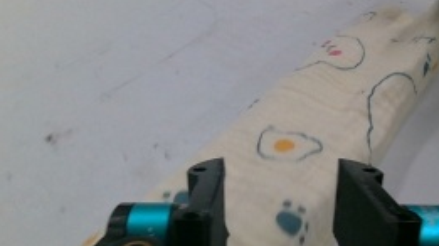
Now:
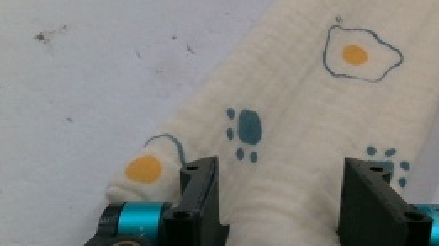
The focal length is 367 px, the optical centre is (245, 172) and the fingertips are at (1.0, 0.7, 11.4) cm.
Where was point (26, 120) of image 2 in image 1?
[27, 209]
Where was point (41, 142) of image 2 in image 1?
[37, 228]
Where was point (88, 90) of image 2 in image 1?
[81, 185]
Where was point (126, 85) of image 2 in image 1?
[112, 183]
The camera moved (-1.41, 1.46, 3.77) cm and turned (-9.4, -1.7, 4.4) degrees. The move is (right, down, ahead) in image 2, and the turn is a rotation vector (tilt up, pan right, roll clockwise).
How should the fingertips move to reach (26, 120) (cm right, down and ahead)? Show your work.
Match in image 1: (27, 209)
Lens distortion: small
Corrected for the turn = (27, 209) rotated by (9.4, 1.7, -4.4) degrees = (44, 164)
Disparity in y = 164 - 120 = 44 px
Pixels from centre = 164 - 172 = -8 px
Depth = (focal length * move down - pixels from centre * move ahead) / disparity = (367 * 1.46 - (-8) * 3.77) / 44 = (535.82 - (-30.16)) / 44 = 565.98 / 44 = 12.9 cm
Right of the camera = (x - centre x) * depth / focal length = (26 - 245) * 12.9 / 367 = -7.7 cm
Down from the camera = (y - centre y) * depth / focal length = (120 - 172) * 12.9 / 367 = -1.8 cm
Offset = (right, down, depth) - fingertips = (-7.7, -1.8, 12.9) - (1.0, 0.7, 11.4) = (-8.7, -2.5, 1.5) cm
Between the fingers? no
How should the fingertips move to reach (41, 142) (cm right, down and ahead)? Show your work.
Match in image 1: (37, 228)
Lens distortion: small
Corrected for the turn = (37, 228) rotated by (9.4, 1.7, -4.4) degrees = (57, 182)
Disparity in y = 182 - 142 = 40 px
Pixels from centre = 182 - 172 = 10 px
Depth = (focal length * move down - pixels from centre * move ahead) / disparity = (367 * 1.46 - 10 * 3.77) / 40 = (535.82 - 37.7) / 40 = 498.12 / 40 = 12.5 cm
Right of the camera = (x - centre x) * depth / focal length = (41 - 245) * 12.5 / 367 = -6.9 cm
Down from the camera = (y - centre y) * depth / focal length = (142 - 172) * 12.5 / 367 = -1.0 cm
Offset = (right, down, depth) - fingertips = (-6.9, -1.0, 12.5) - (1.0, 0.7, 11.4) = (-7.9, -1.7, 1.1) cm
Between the fingers? no
